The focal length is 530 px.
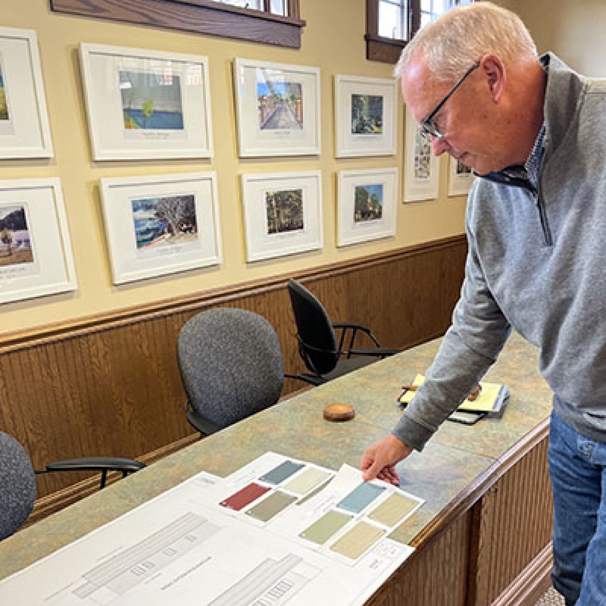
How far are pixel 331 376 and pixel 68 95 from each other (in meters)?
1.66

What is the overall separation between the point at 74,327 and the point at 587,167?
6.71ft

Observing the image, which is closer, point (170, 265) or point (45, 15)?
point (45, 15)

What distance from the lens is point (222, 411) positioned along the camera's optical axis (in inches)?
76.3

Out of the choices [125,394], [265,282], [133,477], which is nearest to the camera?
[133,477]

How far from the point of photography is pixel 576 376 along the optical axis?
35.8 inches

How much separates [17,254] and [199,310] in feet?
2.91

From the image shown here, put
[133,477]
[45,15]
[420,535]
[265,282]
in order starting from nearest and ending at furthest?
[420,535] → [133,477] → [45,15] → [265,282]

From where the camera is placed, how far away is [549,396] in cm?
156

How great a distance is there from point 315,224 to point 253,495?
88.3 inches

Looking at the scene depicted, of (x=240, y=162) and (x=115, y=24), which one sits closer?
(x=115, y=24)

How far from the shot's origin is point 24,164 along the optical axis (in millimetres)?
2033

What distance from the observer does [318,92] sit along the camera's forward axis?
9.93 ft

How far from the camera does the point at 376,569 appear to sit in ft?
3.04

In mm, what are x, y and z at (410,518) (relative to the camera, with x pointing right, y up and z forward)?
(217, -434, 1062)

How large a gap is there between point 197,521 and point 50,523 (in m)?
0.32

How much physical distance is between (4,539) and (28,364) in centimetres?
102

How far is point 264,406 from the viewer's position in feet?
6.78

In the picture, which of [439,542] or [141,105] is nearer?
[439,542]

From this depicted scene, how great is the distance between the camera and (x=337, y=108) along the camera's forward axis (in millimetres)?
3168

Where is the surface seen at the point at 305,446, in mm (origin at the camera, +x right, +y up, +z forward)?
(5, -368, 1352)

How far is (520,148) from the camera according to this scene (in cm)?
87

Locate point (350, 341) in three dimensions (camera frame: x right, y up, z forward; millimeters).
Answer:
(331, -266, 3641)
